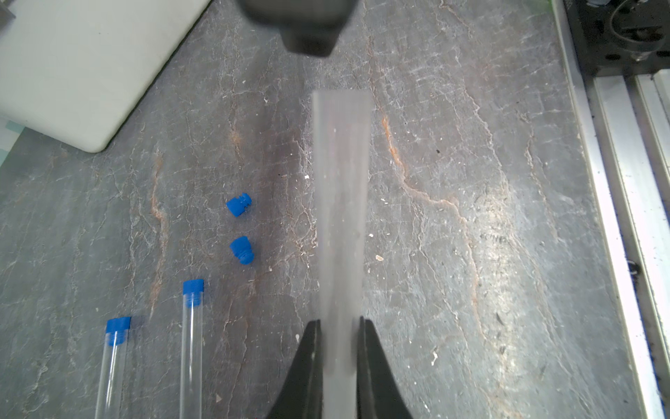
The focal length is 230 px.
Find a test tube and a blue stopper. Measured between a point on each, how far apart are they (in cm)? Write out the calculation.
Test tube: pixel (192, 317), depth ≈ 20.9 cm
Blue stopper: pixel (240, 246), depth ≈ 21.2 cm
Difference in the image plane ≈ 7.3 cm
Depth difference = 21.2 − 20.9 = 0.3 cm
Straight-line distance = √(difference in the image plane² + depth difference²) = √(7.3² + 0.3²) = 7.3 cm
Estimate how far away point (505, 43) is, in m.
0.242
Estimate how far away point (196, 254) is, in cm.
22.9
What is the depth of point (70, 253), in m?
0.260
